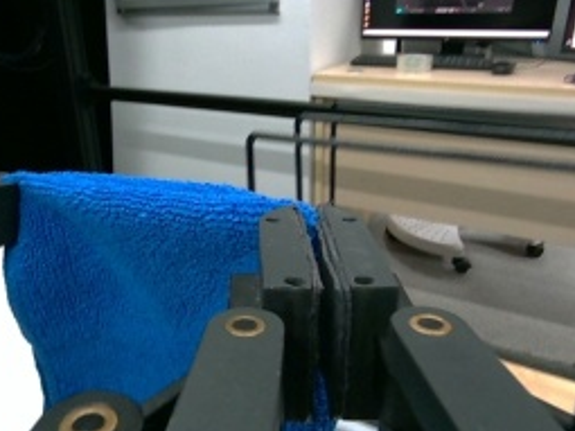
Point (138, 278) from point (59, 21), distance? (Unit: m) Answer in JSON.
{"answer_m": 1.539}
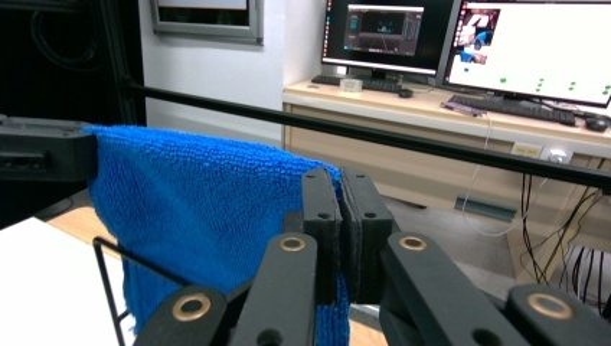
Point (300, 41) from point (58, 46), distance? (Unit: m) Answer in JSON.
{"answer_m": 1.030}
